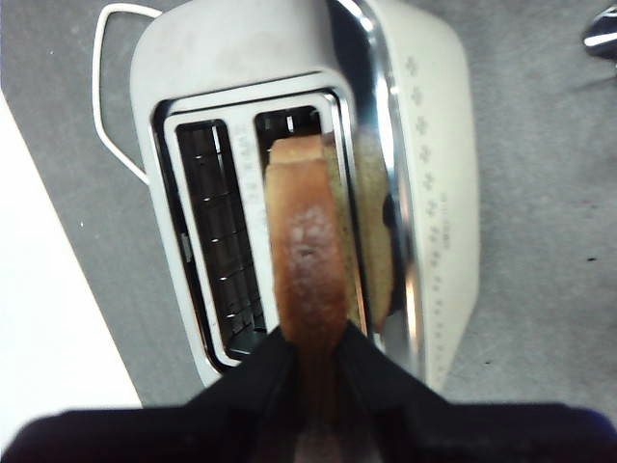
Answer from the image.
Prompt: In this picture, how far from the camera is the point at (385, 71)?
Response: 7.1 in

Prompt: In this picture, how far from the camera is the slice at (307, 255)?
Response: 3.9 in

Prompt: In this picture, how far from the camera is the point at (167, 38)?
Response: 8.7 in

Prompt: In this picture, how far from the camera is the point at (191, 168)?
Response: 9.8 in

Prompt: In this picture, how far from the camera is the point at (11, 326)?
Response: 21.4 in

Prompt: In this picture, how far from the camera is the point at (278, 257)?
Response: 4.0 in

